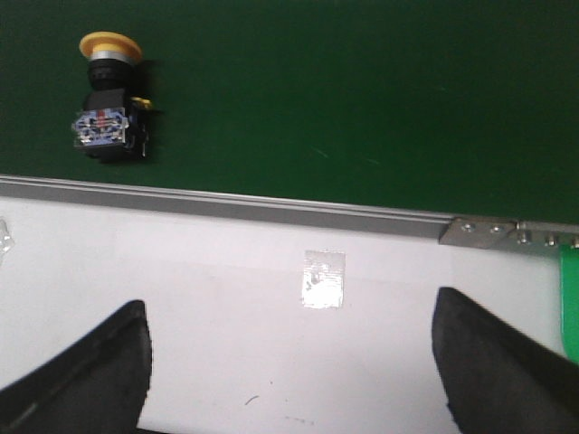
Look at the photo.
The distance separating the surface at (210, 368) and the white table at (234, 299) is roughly 5 cm.
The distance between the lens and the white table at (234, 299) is 34 cm.
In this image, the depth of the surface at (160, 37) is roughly 32 cm.
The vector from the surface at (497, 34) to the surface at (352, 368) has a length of 24 cm.
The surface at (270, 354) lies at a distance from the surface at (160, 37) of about 24 cm.
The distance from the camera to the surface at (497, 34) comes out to 29 cm.
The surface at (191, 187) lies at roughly 29 cm from the camera.
